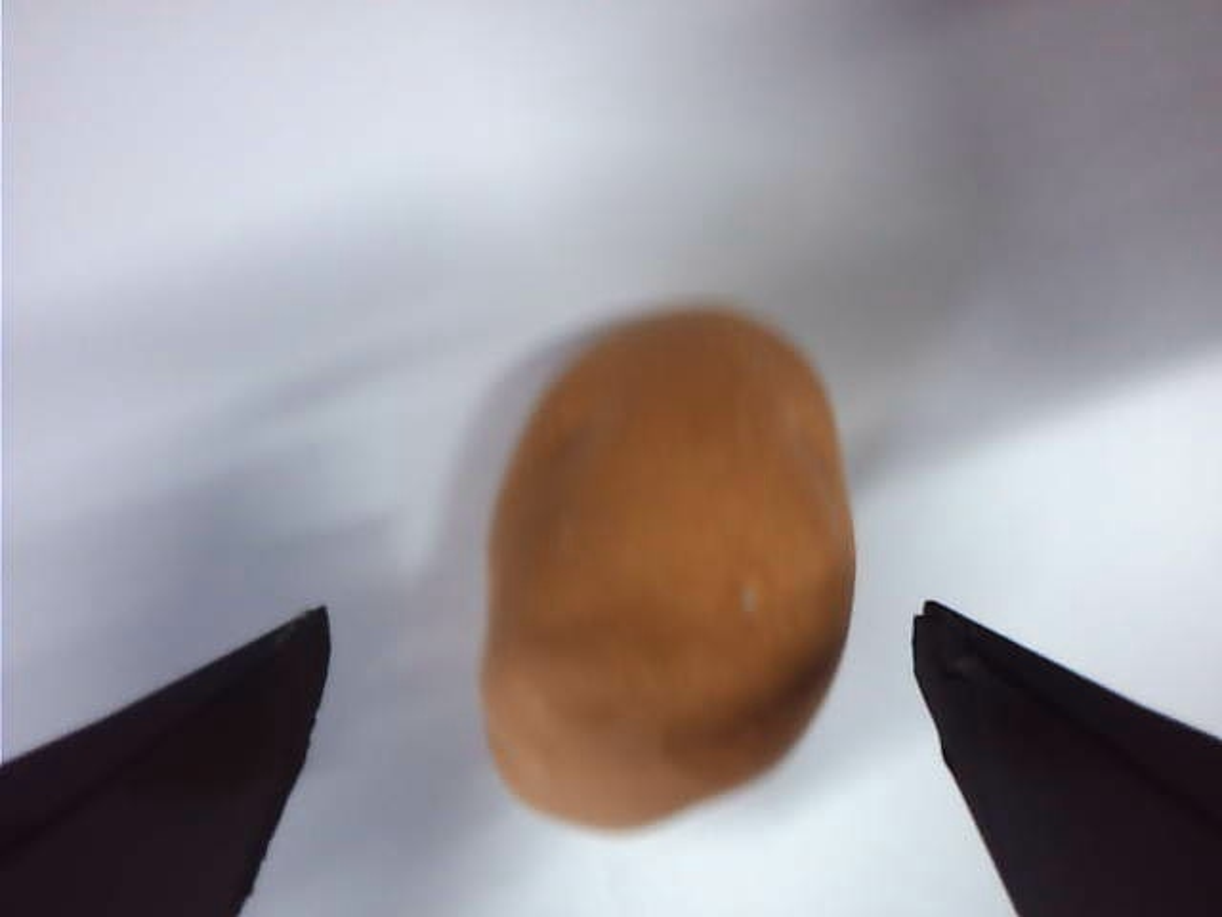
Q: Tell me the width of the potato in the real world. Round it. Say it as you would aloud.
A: Seven centimetres
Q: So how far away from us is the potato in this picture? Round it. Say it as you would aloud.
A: Fourteen centimetres
